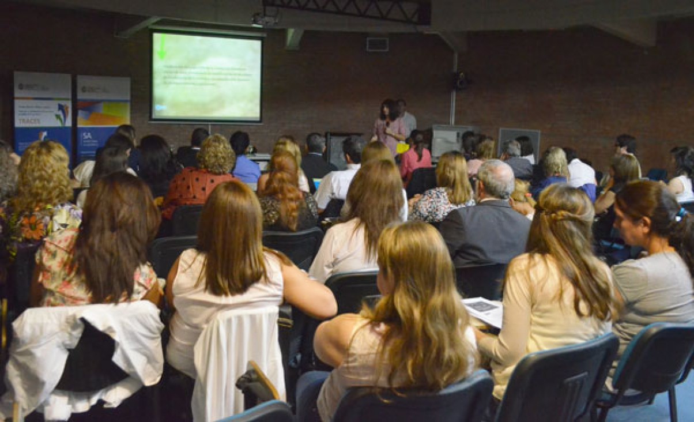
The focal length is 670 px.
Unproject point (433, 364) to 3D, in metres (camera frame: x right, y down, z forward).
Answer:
(0.23, 0.40, 1.77)

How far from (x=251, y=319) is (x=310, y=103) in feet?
32.9

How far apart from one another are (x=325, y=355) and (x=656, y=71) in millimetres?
9151

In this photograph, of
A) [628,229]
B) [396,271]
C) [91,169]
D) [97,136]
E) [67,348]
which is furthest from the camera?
[97,136]

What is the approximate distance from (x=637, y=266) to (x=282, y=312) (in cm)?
139

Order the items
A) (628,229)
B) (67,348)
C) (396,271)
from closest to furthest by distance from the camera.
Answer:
(396,271), (67,348), (628,229)

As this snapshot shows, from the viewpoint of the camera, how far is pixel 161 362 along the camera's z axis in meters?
2.55

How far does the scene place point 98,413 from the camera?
317 cm

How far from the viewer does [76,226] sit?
3180 millimetres

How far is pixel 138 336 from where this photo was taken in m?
2.42

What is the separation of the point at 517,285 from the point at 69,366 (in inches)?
63.1

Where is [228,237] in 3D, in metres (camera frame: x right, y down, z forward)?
(-0.42, 0.10, 2.41)

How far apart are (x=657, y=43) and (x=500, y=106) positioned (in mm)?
3011

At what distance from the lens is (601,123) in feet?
34.0

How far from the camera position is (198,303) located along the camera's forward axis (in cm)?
245

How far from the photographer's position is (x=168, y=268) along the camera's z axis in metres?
3.60

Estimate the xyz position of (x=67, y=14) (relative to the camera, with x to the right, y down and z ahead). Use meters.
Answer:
(-4.08, -2.88, 9.85)

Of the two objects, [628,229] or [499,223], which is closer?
[628,229]

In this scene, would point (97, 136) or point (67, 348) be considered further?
point (97, 136)

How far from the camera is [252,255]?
2428mm

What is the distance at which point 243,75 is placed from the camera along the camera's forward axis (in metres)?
11.4

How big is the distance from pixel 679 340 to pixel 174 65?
9610 millimetres

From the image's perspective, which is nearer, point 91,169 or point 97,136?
point 91,169
